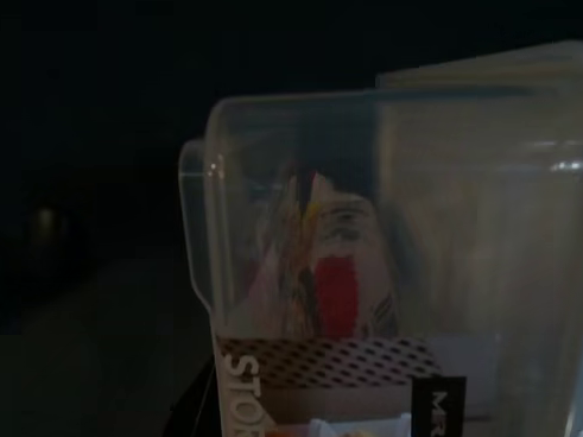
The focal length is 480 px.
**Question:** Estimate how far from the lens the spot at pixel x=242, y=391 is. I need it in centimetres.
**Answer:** 6.6 centimetres, roughly.

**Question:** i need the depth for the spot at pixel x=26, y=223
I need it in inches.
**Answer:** Its depth is about 26.3 inches.

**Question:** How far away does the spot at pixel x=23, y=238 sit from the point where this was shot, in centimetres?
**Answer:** Estimated at 67.2 centimetres.

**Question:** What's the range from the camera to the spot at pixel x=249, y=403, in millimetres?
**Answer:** Its depth is about 66 millimetres.

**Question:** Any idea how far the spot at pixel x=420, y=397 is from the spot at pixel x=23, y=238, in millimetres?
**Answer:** 719 millimetres

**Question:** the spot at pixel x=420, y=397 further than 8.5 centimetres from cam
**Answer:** No.

